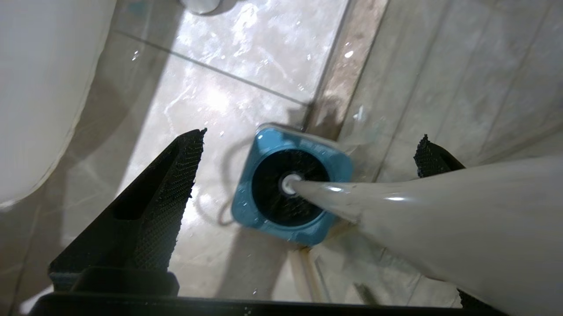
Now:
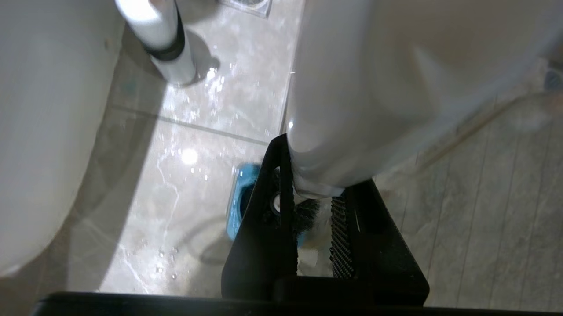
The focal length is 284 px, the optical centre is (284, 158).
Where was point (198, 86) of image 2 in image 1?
[223, 17]
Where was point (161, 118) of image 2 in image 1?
[174, 53]
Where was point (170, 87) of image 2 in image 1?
[188, 14]
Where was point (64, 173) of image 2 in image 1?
[55, 107]
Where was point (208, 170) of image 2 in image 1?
[225, 124]
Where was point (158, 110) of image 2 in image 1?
[171, 42]
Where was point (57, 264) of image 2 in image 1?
[52, 206]
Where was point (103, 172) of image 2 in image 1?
[103, 111]
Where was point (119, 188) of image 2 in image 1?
[121, 133]
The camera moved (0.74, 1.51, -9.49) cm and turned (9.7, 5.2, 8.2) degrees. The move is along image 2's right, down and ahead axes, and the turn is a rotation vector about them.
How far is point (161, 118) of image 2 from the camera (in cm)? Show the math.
In image 1: (174, 53)
Lens distortion: small
Corrected for the turn = (174, 53) rotated by (-9.7, -5.2, -8.2) degrees = (138, 120)
Shift in x = 138 - 161 = -23 px
Pixels from centre = 138 - 284 = -146 px
Depth = (focal length · move right - pixels from centre · move ahead) / shift = (284 · 0.74 - (-146) · (-9.49)) / (-23) = (210.16 - 1385.54) / (-23) = -1175.38 / (-23) = 51.1 cm
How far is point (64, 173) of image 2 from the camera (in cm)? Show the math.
In image 1: (55, 107)
Lens distortion: small
Corrected for the turn = (55, 107) rotated by (-9.7, -5.2, -8.2) degrees = (9, 191)
Shift in x = 9 - 64 = -55 px
Pixels from centre = 9 - 284 = -275 px
Depth = (focal length · move right - pixels from centre · move ahead) / shift = (284 · 0.74 - (-275) · (-9.49)) / (-55) = (210.16 - 2609.75) / (-55) = -2399.59 / (-55) = 43.6 cm
